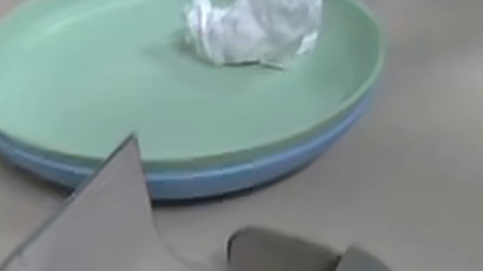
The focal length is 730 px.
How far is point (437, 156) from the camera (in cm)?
31.0
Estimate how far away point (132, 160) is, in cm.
22.0
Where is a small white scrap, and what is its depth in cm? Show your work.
Pixel: (268, 26)
Edge pixels: (190, 42), (321, 5)
Size in the image = √((321 − 190)² + (42 − 5)²) = 136 px
True size ≈ 6.5 cm
Depth = focal length × true size ÷ size in the image = 730 × 6.5 ÷ 136 = 34.9 cm
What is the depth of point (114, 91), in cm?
34.6
